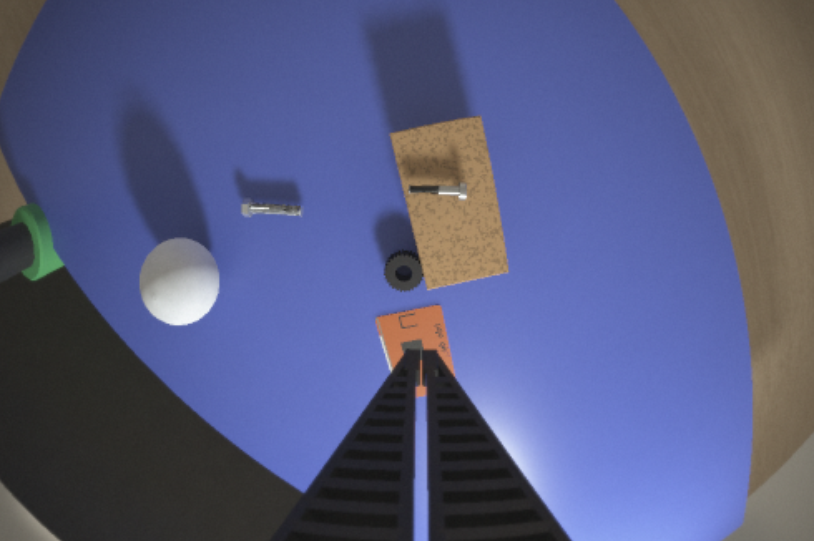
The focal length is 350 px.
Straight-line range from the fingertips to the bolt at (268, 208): 6.3 in.
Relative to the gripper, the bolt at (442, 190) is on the right.
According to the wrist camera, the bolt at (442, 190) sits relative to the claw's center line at 2.7 in up.
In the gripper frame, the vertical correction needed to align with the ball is 0.9 in up.
